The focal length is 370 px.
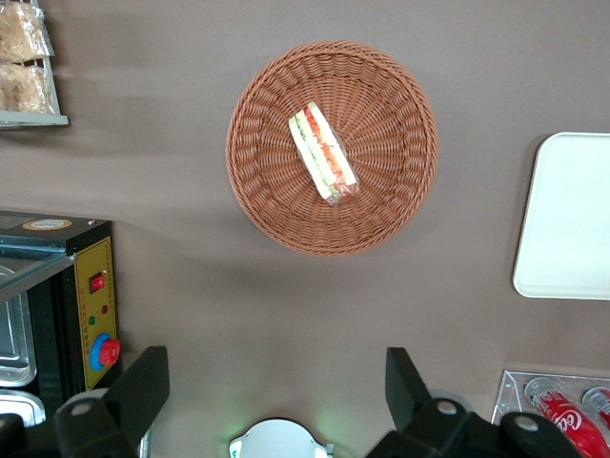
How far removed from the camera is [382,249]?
0.606 m

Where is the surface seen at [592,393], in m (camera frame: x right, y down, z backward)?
(0.508, 0.285, -0.658)

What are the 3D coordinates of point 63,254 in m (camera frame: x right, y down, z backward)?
(-0.327, 0.027, -0.492)

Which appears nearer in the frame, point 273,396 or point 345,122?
point 345,122

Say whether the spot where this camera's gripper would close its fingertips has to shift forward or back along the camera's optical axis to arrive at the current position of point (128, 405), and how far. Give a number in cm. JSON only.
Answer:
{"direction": "back", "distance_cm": 4.8}

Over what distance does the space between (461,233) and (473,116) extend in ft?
0.588

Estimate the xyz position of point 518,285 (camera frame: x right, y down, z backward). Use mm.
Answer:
(349, 86, -610)

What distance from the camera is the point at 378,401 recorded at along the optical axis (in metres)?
0.686

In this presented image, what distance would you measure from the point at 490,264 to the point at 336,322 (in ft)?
0.898

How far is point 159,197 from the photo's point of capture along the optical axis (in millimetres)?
592

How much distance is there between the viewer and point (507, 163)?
563mm

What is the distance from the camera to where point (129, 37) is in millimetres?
529

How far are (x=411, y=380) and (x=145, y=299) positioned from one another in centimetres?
61.4

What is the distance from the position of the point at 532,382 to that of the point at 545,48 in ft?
1.792

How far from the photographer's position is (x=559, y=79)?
1.737 ft

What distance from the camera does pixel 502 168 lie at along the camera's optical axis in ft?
1.855

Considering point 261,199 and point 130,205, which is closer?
point 261,199

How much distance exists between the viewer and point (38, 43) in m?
0.508

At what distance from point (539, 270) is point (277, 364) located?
0.477 metres

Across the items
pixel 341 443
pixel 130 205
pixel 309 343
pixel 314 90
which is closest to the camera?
pixel 314 90

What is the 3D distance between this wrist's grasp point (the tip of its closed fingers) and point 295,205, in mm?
423

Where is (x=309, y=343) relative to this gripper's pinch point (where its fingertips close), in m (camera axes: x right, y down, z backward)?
(0.015, 0.141, -0.492)

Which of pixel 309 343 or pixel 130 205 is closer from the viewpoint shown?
pixel 130 205

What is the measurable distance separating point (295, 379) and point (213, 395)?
0.159 meters

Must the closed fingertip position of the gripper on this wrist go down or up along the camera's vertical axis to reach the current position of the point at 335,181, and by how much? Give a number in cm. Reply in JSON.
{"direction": "up", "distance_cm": 11.6}

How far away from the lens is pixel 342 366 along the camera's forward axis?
667 millimetres

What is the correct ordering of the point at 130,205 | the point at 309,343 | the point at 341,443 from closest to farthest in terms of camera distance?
the point at 130,205 < the point at 309,343 < the point at 341,443
